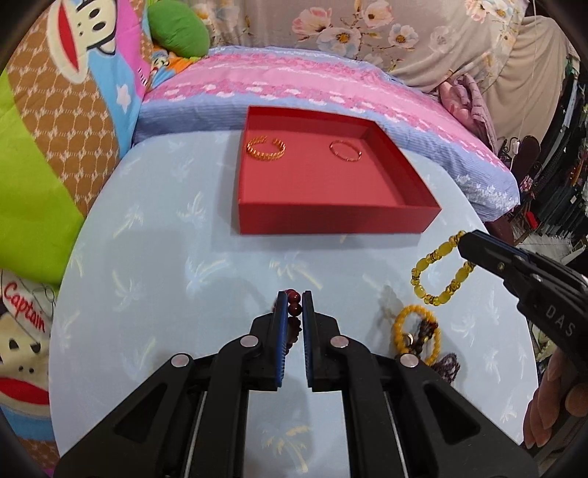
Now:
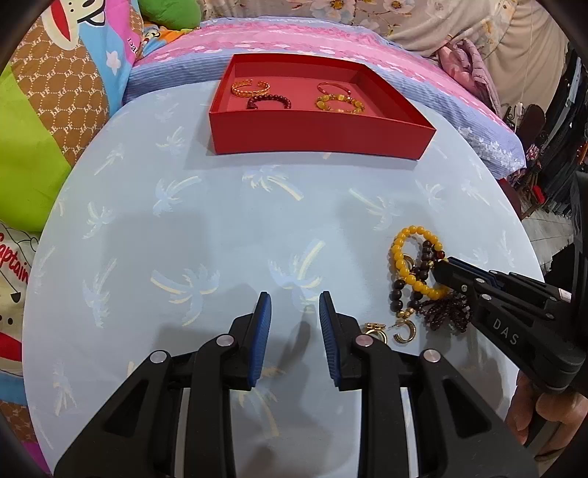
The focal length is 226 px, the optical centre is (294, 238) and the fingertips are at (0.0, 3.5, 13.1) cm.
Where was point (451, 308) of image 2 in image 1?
[439, 371]
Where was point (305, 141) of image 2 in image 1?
[324, 227]
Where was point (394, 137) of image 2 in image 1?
[404, 219]
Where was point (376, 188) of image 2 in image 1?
[385, 272]
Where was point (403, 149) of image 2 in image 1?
[410, 226]
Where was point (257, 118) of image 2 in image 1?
[284, 209]
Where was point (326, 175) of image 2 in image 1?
[342, 262]
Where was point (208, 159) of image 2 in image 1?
[233, 239]
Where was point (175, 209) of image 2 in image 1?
[206, 292]
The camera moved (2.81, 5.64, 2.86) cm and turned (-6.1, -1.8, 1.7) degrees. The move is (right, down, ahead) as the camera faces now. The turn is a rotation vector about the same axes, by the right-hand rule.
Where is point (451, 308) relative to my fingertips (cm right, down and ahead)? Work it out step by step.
Match in image 1: (439, 371)
Lens distortion: too large to triangulate
Depth ≈ 14.3 cm
Right of the camera ≈ 12.6 cm
Down from the camera ≈ 5.6 cm
Offset = (right, down, depth) - fingertips = (12.6, 5.6, 14.3) - (0.0, 3.5, 13.1) = (12.6, 2.1, 1.2) cm
Between the fingers? no
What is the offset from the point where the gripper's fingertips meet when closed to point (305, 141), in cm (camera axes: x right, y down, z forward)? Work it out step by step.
Match in image 1: (324, 227)
Lens distortion: too large to triangulate
Depth ≈ 20.7 cm
Right of the camera ≈ 1.1 cm
Down from the camera ≈ -9.5 cm
Offset = (right, down, depth) - fingertips = (1.1, -9.5, 20.7) - (0.0, 3.5, 13.1) = (1.1, -13.0, 7.6) cm
Between the fingers? no
